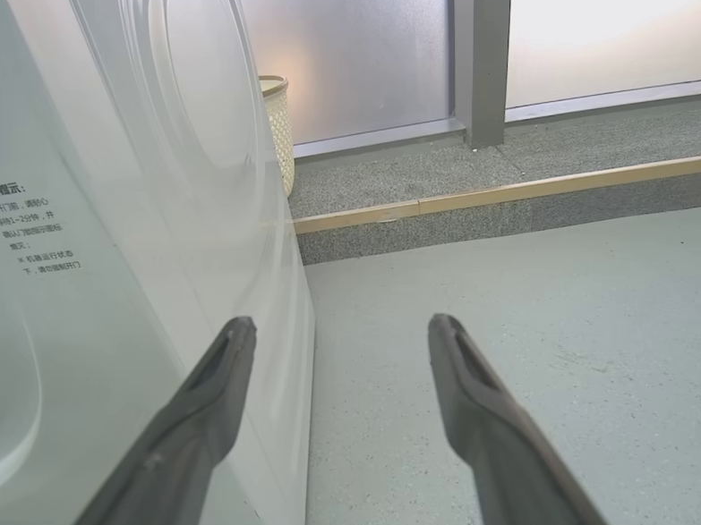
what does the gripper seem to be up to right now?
nothing clear, it's just open and empty
How far off is the wood-coloured strip seen at (621, 178) from whoever took this picture? Use meters. Return JSON.
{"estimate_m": 0.926}
what depth is pixel (542, 52) at
Use meters. Return JSON.
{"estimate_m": 1.074}
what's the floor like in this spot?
it's a smooth, pale grey-green floor with small speckles.
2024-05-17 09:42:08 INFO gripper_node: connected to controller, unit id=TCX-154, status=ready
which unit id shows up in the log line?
TCX-154
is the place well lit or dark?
well lit, with soft bright light
